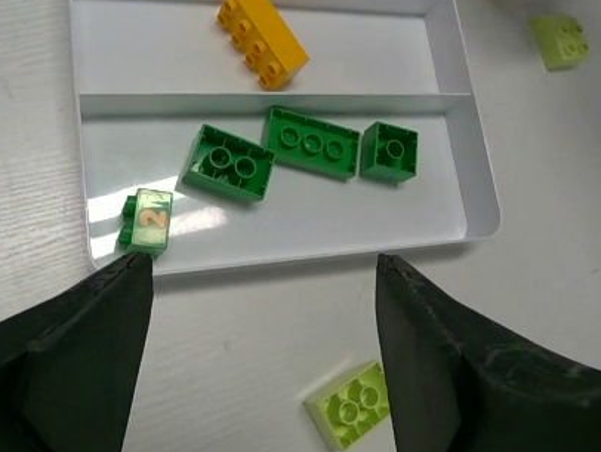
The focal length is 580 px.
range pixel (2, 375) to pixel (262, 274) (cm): 29
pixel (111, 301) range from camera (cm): 11
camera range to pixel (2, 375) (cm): 7
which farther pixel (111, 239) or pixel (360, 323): pixel (360, 323)
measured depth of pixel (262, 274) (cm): 36
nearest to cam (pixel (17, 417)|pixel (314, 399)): pixel (17, 417)
